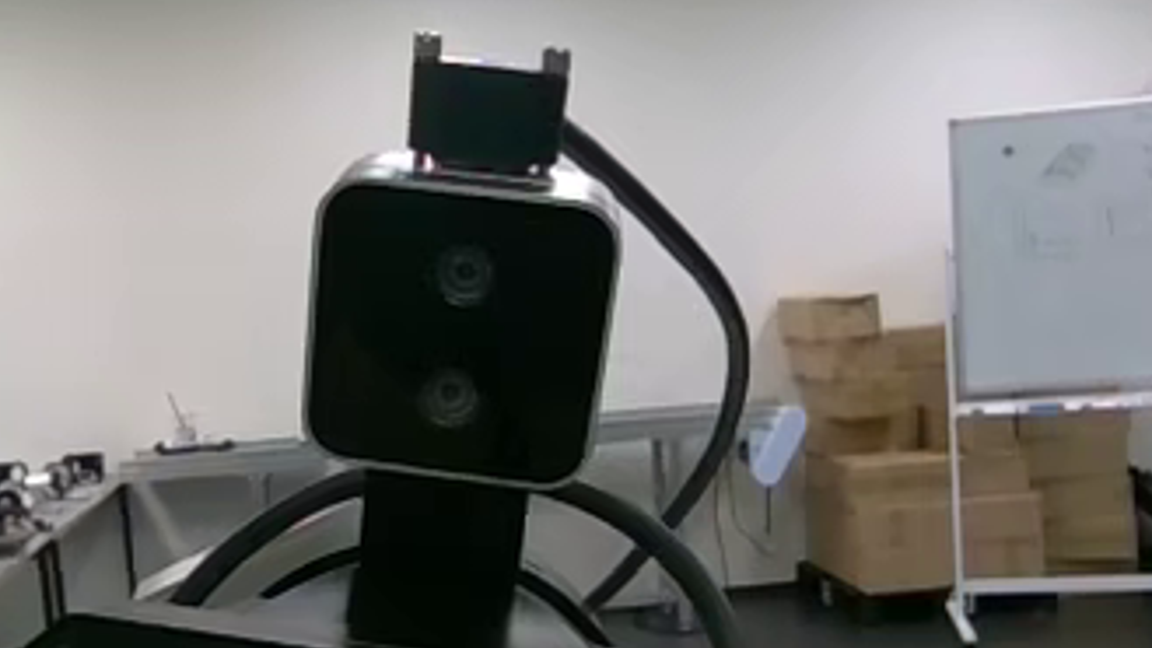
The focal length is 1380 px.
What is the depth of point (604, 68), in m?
4.907
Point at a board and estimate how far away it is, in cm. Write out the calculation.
Pixel: (1097, 243)
Edges: (1100, 108), (1110, 391)
Size in pixels = √((1110 - 1100)² + (391 - 108)²) = 283 px
Real size ≈ 83.1 cm
Depth = focal length · real size / size in pixels = 1380 · 83.1 / 283 = 405.2 cm
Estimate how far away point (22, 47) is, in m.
4.964
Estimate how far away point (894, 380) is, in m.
4.534
